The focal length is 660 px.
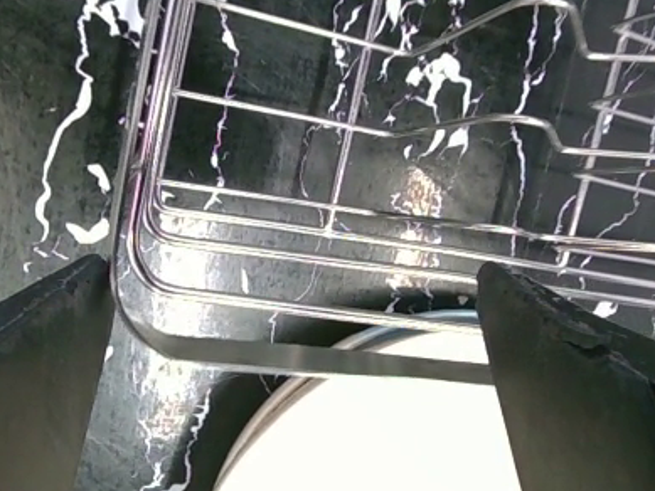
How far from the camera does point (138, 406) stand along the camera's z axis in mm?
262

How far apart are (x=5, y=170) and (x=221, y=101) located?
0.079 meters

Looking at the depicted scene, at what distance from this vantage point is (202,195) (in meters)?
0.248

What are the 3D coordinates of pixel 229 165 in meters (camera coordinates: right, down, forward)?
(-0.037, -0.031, 0.248)

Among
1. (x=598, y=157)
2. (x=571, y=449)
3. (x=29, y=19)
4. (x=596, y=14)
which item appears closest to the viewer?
(x=571, y=449)

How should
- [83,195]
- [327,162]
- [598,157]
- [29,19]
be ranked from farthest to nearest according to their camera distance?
[598,157] → [327,162] → [83,195] → [29,19]

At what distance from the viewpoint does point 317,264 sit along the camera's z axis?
27.2 cm

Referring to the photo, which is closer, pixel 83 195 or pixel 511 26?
pixel 83 195

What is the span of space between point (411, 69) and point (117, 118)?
117 mm

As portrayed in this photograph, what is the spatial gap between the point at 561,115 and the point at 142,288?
19.6 cm

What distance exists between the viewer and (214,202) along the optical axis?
0.820 feet

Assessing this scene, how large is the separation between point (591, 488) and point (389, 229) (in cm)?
18.8

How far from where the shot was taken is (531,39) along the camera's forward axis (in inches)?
10.98

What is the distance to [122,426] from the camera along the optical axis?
0.262 meters

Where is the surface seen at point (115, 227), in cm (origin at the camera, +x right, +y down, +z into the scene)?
(-7.7, -0.7, 23.6)

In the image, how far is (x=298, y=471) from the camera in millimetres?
270

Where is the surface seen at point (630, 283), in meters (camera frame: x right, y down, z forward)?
(0.152, 0.019, 0.335)

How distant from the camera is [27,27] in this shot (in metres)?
0.211

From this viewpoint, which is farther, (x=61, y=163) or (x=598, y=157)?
(x=598, y=157)

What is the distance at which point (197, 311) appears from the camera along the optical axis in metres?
0.260

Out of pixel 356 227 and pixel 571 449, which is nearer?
pixel 571 449

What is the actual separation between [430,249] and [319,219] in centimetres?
5.3

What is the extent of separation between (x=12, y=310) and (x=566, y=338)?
0.088 m
